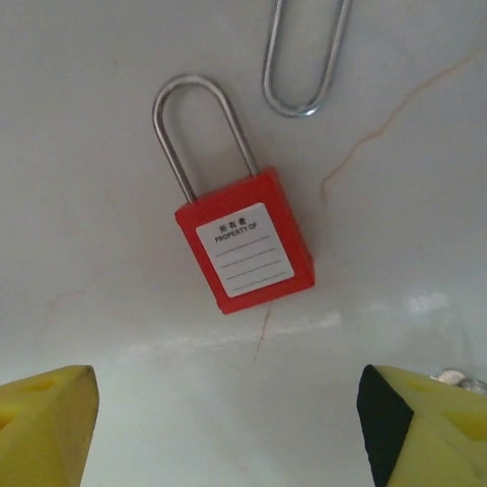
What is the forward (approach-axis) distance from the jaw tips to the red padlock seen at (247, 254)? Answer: 0.062 m
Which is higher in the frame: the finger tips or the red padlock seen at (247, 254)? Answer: the red padlock seen at (247, 254)
